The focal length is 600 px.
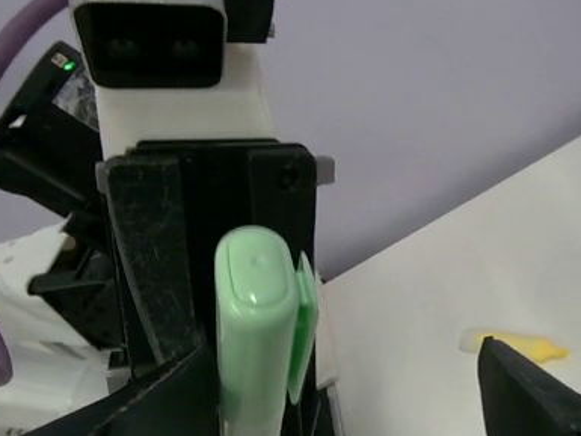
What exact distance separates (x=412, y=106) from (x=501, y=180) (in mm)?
152

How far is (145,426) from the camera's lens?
10.1cm

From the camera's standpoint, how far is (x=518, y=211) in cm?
62.3

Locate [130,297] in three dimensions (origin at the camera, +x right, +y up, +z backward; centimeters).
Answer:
(-5.0, -2.6, -19.5)

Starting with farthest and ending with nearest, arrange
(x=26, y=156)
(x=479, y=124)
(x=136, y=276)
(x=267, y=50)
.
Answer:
(x=479, y=124)
(x=267, y=50)
(x=26, y=156)
(x=136, y=276)

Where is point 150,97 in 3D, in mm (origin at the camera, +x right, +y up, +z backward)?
(-46, 40, -213)

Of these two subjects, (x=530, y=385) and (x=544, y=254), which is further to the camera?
(x=544, y=254)

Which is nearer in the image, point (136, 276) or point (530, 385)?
point (530, 385)

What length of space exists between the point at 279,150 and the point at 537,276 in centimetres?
43.1

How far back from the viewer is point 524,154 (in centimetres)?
68.4

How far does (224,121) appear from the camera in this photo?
0.690 ft

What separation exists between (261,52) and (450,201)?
0.931 ft

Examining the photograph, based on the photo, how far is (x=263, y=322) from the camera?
0.13m

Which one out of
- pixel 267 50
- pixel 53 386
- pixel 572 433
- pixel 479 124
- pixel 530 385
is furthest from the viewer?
pixel 479 124

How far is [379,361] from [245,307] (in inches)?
19.59

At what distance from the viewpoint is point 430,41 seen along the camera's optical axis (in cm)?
60.8

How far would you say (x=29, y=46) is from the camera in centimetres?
55.7

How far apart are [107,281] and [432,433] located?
0.32m

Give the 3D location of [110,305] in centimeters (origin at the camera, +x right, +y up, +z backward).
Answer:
(-9.4, -4.7, -32.6)

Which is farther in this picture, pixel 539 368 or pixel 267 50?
pixel 267 50

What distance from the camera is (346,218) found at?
0.73m

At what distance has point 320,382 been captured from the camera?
626 millimetres

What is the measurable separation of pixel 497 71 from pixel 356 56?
152 mm
